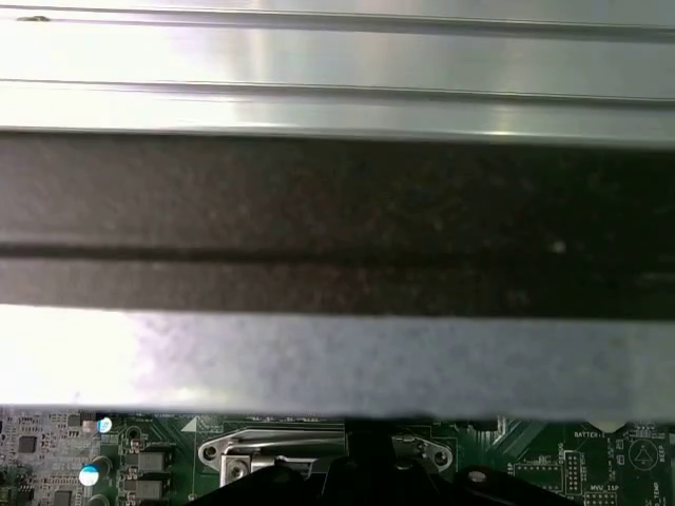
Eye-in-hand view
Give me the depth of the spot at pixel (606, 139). I'd say 20.7 centimetres.
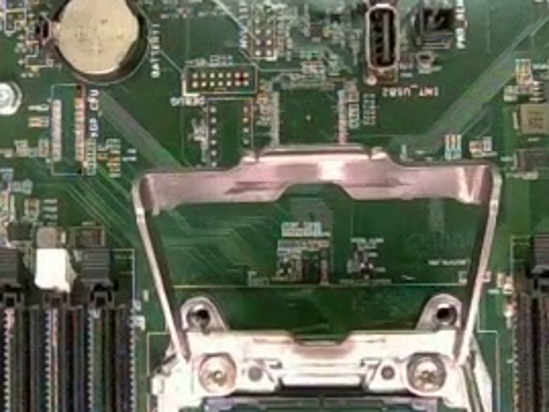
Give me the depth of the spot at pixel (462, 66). I'd say 18.5 centimetres.
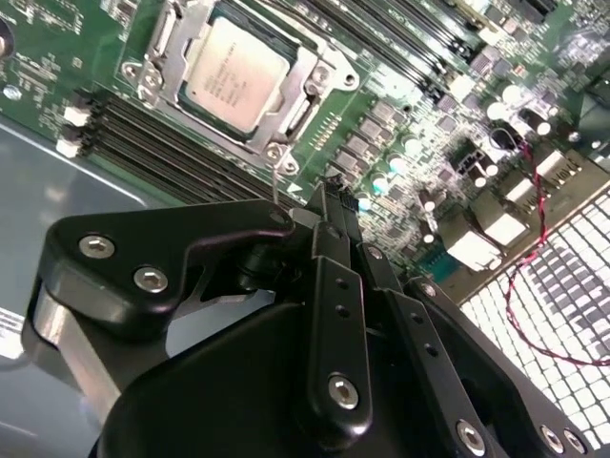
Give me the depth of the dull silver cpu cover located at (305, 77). I'd say 17.8 centimetres.
